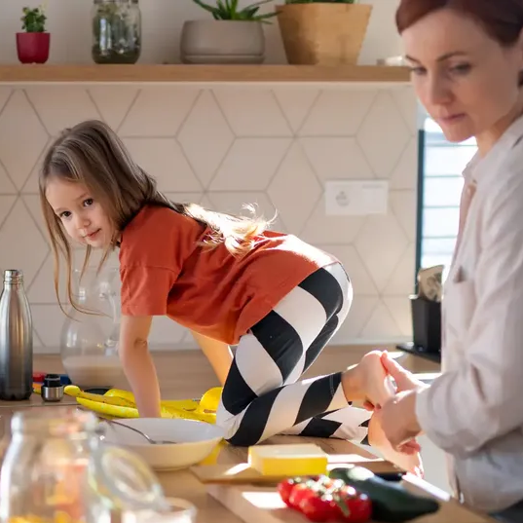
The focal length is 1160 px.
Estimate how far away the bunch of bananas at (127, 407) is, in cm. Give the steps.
Edge pixels: (65, 394), (219, 397)
True size ≈ 30.2 cm
Size in pixels = √((219 − 65)² + (397 − 394)²) = 154 px
Distance = focal length × true size / size in pixels = 1160 × 30.2 / 154 = 227.5 cm
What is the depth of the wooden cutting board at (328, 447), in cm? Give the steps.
Edge pixels: (190, 468), (377, 454)
True size ≈ 26.1 cm
Size in pixels = √((377 − 190)² + (468 − 454)²) = 188 px
Distance = focal length × true size / size in pixels = 1160 × 26.1 / 188 = 161.0 cm
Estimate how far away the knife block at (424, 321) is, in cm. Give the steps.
Edge pixels: (425, 297), (425, 352)
True size ≈ 13.3 cm
Size in pixels = 352 − 297 = 55 px
Distance = focal length × true size / size in pixels = 1160 × 13.3 / 55 = 280.5 cm
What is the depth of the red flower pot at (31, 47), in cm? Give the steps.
Edge pixels: (16, 47), (49, 47)
True size ≈ 8.0 cm
Size in pixels = 49 − 16 = 33 px
Distance = focal length × true size / size in pixels = 1160 × 8.0 / 33 = 281.2 cm
